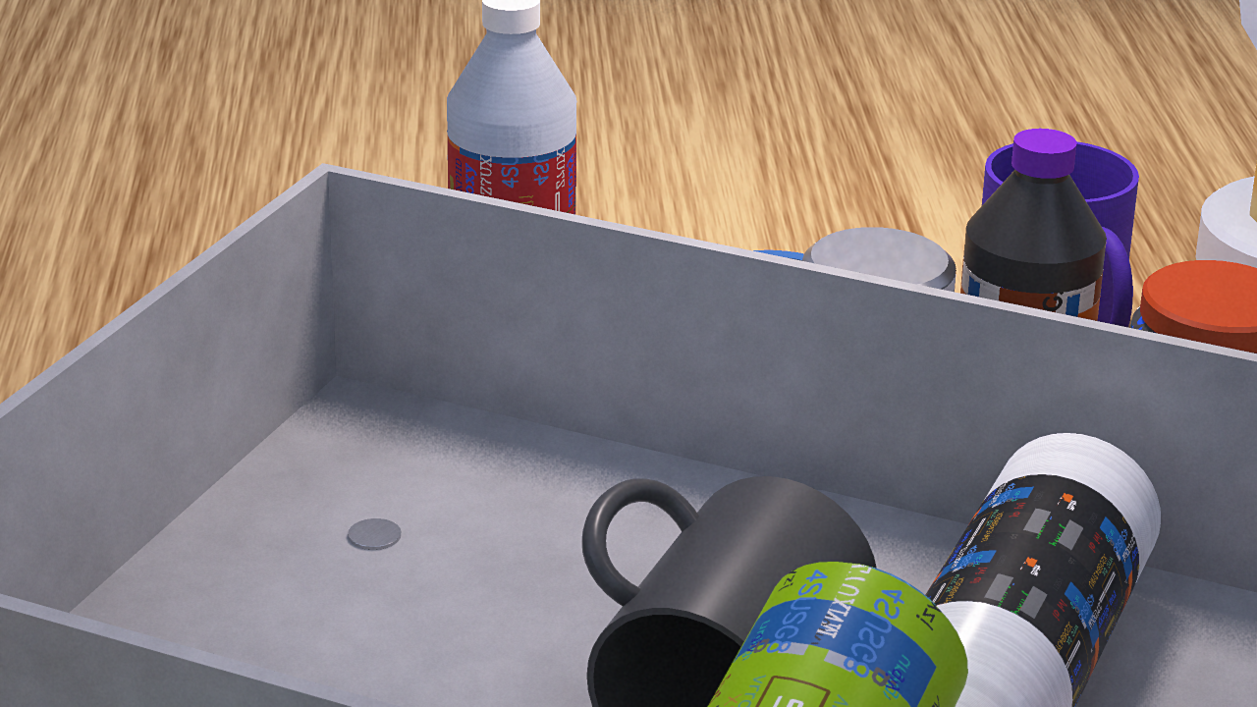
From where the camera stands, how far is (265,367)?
130.3 cm

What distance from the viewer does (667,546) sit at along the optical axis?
1.237 meters

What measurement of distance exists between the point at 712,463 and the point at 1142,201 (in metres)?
0.420

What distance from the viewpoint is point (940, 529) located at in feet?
4.113

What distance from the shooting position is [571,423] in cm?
132.9

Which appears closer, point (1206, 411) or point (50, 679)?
point (50, 679)

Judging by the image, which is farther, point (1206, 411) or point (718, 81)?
point (718, 81)

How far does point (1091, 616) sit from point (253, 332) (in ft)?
1.436

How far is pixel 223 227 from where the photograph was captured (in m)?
1.539

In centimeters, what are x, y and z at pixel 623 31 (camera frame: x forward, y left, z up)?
(182.3, 0.4, 22.2)

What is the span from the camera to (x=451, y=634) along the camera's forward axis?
1170 millimetres

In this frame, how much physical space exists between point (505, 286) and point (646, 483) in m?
0.227

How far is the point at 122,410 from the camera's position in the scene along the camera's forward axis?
3.892 ft

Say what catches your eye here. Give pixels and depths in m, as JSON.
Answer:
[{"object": "coin", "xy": [374, 533], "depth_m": 1.239}]

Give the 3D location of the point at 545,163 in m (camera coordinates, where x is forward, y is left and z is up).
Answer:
(1.374, 0.043, 0.099)

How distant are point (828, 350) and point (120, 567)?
1.132 ft

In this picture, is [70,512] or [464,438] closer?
[70,512]

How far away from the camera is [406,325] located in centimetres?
134.4
